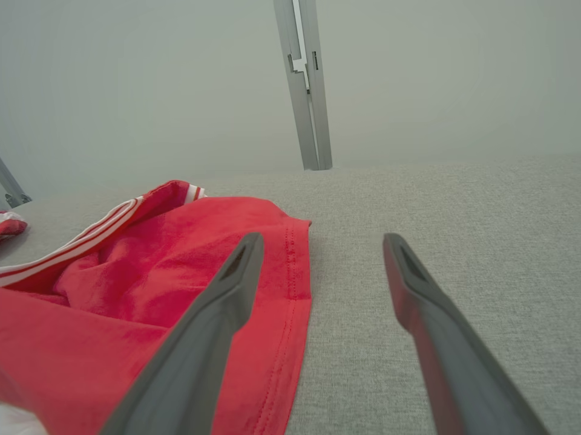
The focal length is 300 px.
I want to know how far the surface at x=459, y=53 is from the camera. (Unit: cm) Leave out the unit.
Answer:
55.1
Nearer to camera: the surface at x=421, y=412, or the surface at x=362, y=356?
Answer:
surface at x=421, y=412
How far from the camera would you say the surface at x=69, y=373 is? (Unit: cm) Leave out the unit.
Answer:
16.7
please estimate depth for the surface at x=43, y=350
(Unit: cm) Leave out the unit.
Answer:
17.3
